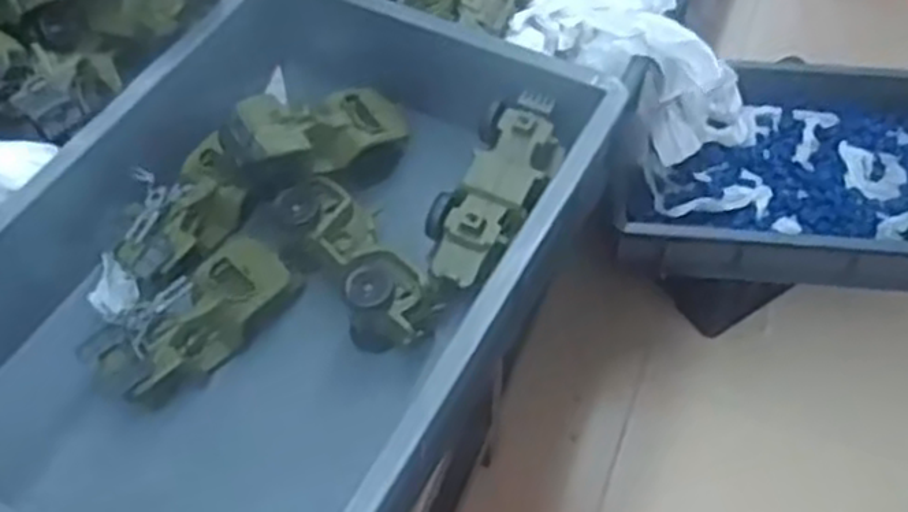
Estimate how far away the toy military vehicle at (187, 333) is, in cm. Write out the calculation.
Opposite edges: (106, 380), (279, 254)
Physical size: about 19.0 cm
Size in the image = sqrt((279 - 106)^2 + (380 - 254)^2) = 214 px
Focal length: about 940 px
Depth = focal length * physical size / size in the image = 940 * 19.0 / 214 = 83.5 cm
